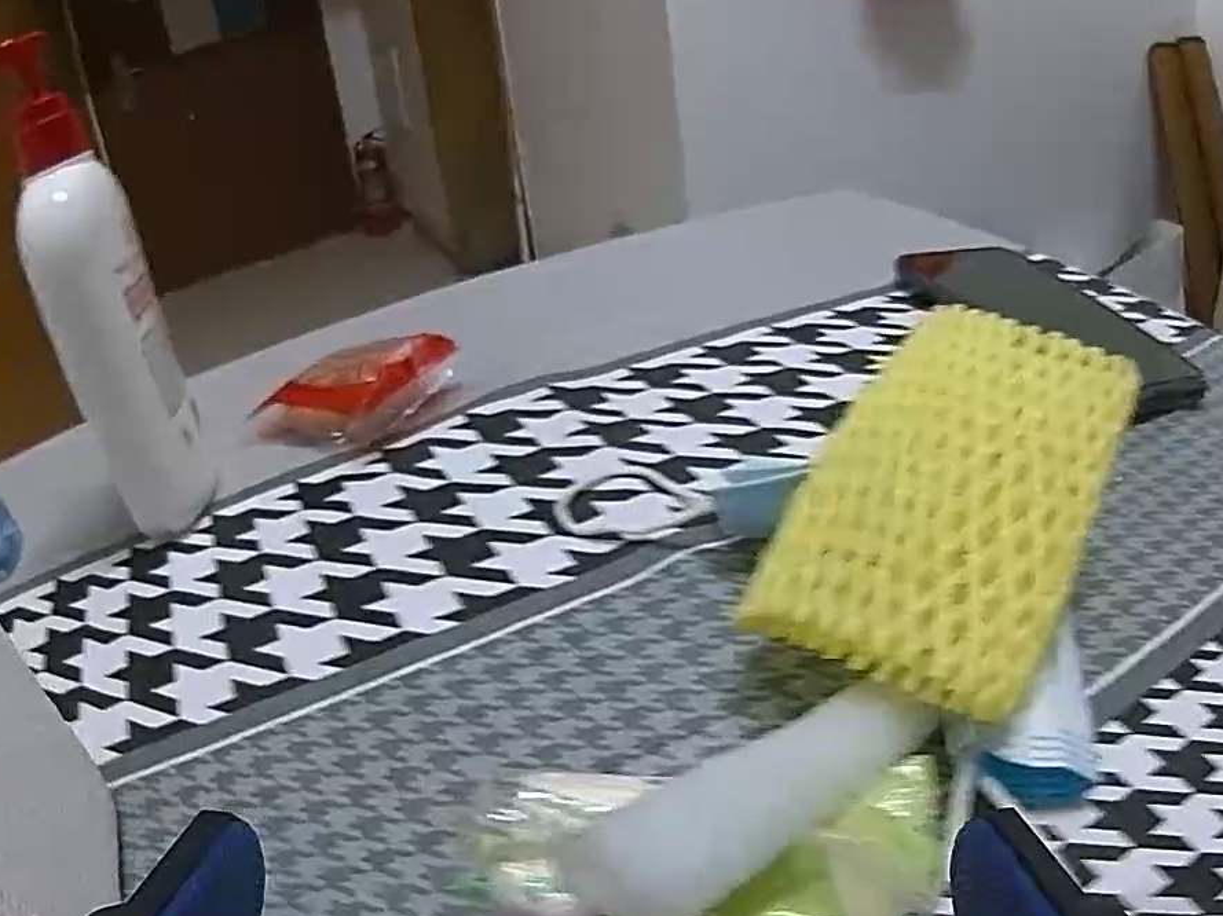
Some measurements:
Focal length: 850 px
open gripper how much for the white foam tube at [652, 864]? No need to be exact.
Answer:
about 2 cm
